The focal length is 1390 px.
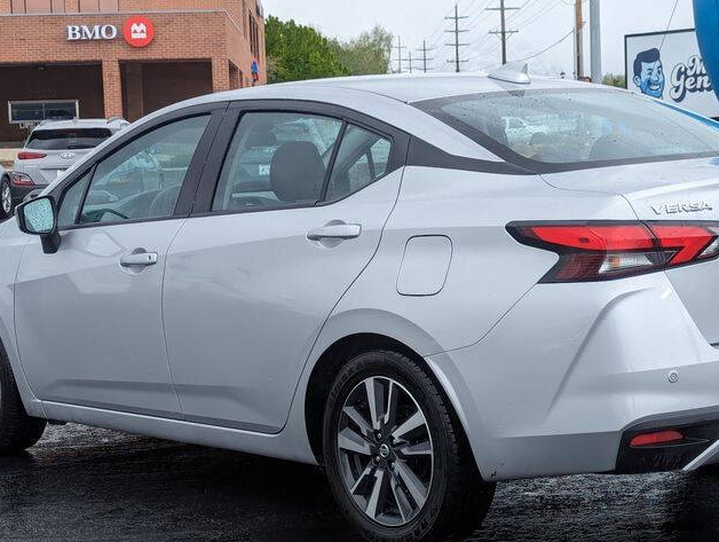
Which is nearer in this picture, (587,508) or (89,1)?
(587,508)

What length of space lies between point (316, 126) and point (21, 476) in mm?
2258

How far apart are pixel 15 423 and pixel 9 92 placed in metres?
55.2

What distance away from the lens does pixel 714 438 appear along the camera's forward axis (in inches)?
161

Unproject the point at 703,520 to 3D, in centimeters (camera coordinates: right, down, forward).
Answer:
(125, 91, 499)

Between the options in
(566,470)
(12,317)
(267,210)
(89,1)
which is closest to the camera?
(566,470)

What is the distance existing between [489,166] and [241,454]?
2519mm

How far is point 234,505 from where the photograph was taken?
220 inches

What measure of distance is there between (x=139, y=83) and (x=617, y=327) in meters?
56.9

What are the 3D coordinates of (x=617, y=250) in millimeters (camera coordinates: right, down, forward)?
(767, -61, 4086)

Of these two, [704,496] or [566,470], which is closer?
[566,470]

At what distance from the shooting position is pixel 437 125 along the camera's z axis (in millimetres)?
4854

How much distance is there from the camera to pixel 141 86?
59607 millimetres

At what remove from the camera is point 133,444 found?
6955 millimetres

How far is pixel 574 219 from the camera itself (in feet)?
13.7

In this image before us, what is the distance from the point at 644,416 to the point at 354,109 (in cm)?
169

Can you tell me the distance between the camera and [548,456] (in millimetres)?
4225

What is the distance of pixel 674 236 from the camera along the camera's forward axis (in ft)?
13.4

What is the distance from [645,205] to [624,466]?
78 cm

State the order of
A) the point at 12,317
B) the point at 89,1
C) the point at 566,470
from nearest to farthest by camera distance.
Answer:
the point at 566,470, the point at 12,317, the point at 89,1

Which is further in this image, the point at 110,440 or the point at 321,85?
the point at 110,440

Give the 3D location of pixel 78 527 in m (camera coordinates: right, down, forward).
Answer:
(-1.07, 0.98, 5.39)

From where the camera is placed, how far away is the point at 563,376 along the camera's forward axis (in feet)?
13.6
